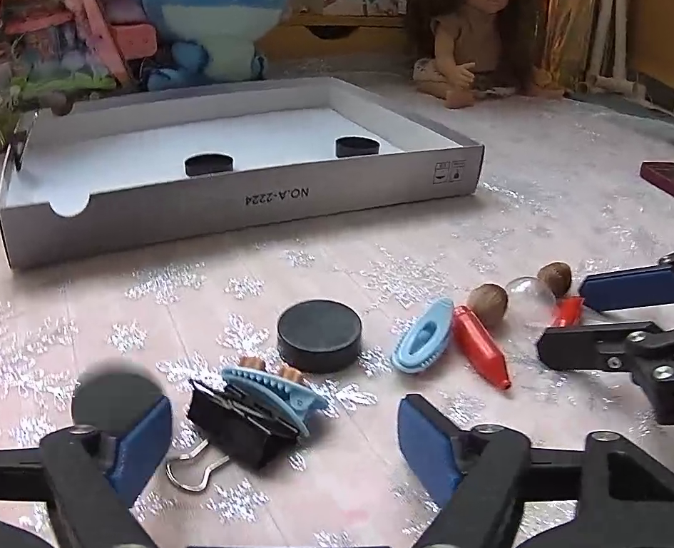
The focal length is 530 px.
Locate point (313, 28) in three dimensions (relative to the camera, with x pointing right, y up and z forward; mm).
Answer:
(-25, 309, 620)

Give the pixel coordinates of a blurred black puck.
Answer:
(118, 400)

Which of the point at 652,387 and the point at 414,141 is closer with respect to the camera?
the point at 652,387

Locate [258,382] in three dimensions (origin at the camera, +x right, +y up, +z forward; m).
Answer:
(-0.026, -0.036, 0.175)

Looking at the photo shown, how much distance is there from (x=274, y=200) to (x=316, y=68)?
1.298 feet

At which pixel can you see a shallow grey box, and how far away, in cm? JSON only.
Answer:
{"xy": [235, 203], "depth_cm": 27.9}

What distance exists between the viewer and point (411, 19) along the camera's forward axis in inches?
25.31

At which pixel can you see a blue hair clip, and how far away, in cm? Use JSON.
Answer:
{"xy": [274, 392], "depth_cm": 17.2}

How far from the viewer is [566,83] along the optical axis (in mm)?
816

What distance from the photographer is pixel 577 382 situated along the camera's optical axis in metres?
0.205

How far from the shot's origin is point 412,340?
207 millimetres

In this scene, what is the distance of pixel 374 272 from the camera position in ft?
0.871

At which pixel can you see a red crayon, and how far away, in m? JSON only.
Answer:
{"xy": [480, 347], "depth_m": 0.206}

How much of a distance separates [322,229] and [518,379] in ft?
0.466

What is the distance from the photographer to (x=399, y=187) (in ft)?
1.073

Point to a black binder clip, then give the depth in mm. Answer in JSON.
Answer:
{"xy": [235, 432], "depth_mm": 156}

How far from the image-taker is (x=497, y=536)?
2.64 inches

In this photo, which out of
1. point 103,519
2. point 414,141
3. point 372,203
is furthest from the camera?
point 414,141

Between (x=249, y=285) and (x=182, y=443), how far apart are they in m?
0.097

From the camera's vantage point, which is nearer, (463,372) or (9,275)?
(463,372)

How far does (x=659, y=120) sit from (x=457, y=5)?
0.350 metres

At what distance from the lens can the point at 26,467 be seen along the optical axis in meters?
0.080
